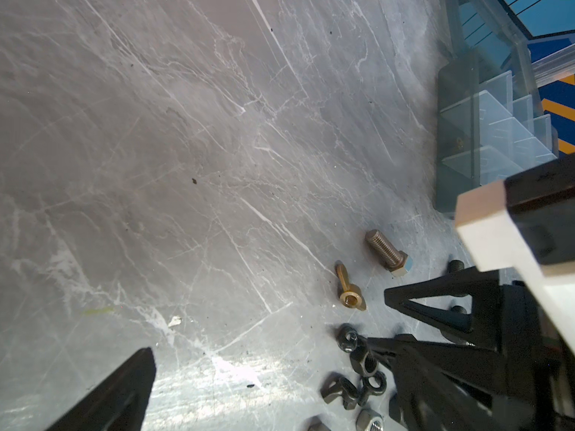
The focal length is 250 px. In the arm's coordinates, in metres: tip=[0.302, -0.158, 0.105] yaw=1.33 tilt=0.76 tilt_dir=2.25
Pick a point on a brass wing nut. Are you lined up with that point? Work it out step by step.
Brass wing nut: pixel (350, 297)
Spot straight below the gripper: (205, 313)
Error right in the picture ~ 0.129 m
Error up in the picture ~ 0.001 m
Picture right, in the arm's axes = (cos(yaw), sin(yaw)) = (cos(1.33), sin(1.33)) = (0.238, 0.971)
Picture up, in the arm's axes = (-sin(yaw), cos(yaw)) = (-0.971, 0.238)
Move = error right * picture right + error up * picture up = 0.129 * (0.238, 0.971) + 0.001 * (-0.971, 0.238) = (0.030, 0.125) m
Target = tip + move = (0.302, -0.158) + (0.030, 0.125) = (0.332, -0.033) m
Distance to move = sqrt(0.030**2 + 0.125**2) = 0.129 m
Lined up (within 0.02 m)? 0.129 >= 0.02, so no
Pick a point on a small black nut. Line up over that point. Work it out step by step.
Small black nut: pixel (365, 364)
Spot straight below the gripper: (205, 313)
Error right in the picture ~ 0.147 m
Error up in the picture ~ -0.058 m
Picture right, in the arm's axes = (cos(yaw), sin(yaw)) = (cos(1.33), sin(1.33)) = (0.238, 0.971)
Picture up, in the arm's axes = (-sin(yaw), cos(yaw)) = (-0.971, 0.238)
Move = error right * picture right + error up * picture up = 0.147 * (0.238, 0.971) + (-0.058) * (-0.971, 0.238) = (0.091, 0.129) m
Target = tip + move = (0.302, -0.158) + (0.091, 0.129) = (0.393, -0.029) m
Distance to move = sqrt(0.091**2 + 0.129**2) = 0.158 m
Lined up already (within 0.02 m)? 0.158 >= 0.02, so no
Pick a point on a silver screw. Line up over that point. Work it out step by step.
Silver screw: pixel (390, 255)
Spot straight below the gripper: (205, 313)
Error right in the picture ~ 0.180 m
Error up in the picture ~ 0.036 m
Picture right, in the arm's axes = (cos(yaw), sin(yaw)) = (cos(1.33), sin(1.33)) = (0.238, 0.971)
Picture up, in the arm's axes = (-sin(yaw), cos(yaw)) = (-0.971, 0.238)
Move = error right * picture right + error up * picture up = 0.180 * (0.238, 0.971) + 0.036 * (-0.971, 0.238) = (0.008, 0.183) m
Target = tip + move = (0.302, -0.158) + (0.008, 0.183) = (0.310, 0.025) m
Distance to move = sqrt(0.008**2 + 0.183**2) = 0.183 m
Lined up already (within 0.02 m)? 0.183 >= 0.02, so no
